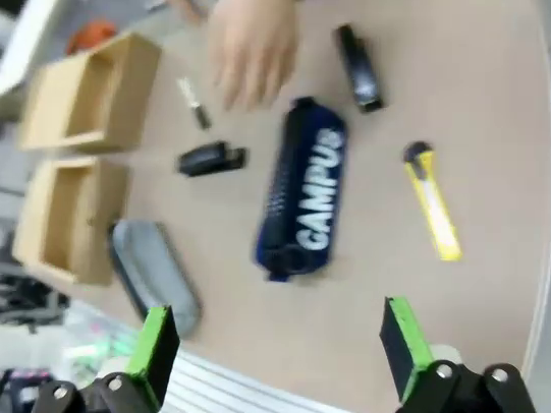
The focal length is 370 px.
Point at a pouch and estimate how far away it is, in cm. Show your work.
Pixel: (302, 195)
Endpoints: (286, 280), (325, 106)
Size in the image = sqrt((325 - 286)**2 + (280 - 106)**2) = 178 px
Real size ~ 21.5 cm
Distance from the camera = focal length * real size / size in the image = 370 * 21.5 / 178 = 44.7 cm
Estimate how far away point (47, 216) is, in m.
0.74
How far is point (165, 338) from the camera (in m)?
0.13
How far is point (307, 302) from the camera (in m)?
0.47
